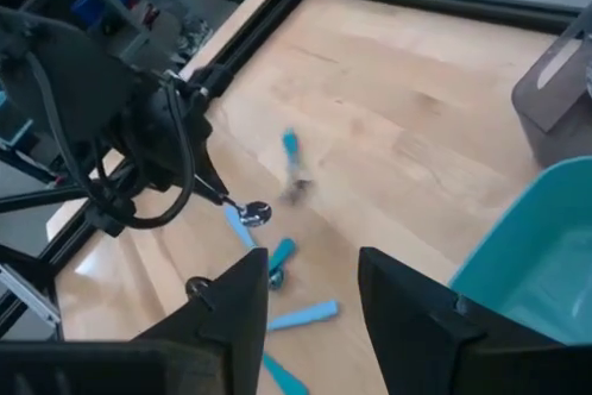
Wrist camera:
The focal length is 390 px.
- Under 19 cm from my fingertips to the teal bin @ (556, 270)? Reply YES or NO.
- NO
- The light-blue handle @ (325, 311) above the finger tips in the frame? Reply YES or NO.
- NO
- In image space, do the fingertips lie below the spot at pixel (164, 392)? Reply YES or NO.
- NO
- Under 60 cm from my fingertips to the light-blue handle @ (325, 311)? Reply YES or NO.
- YES
